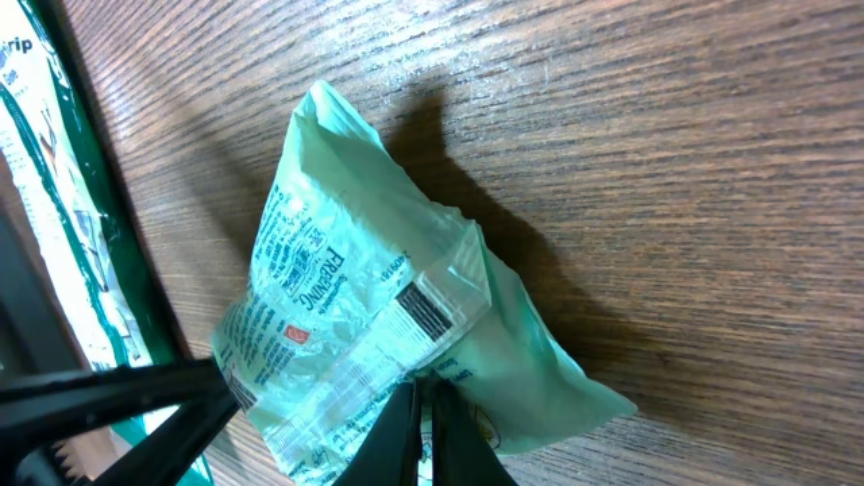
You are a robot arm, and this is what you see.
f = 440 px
If a tracker's offset is estimated x minus true x (rightward positive), and it put the estimate on the package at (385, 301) when the truth was the green packet at (112, 303), is the offset positive or negative?
positive
In the picture, if the green packet at (112, 303) slid a little to the right, would the sideways gap between the green packet at (112, 303) and the package widen?
no
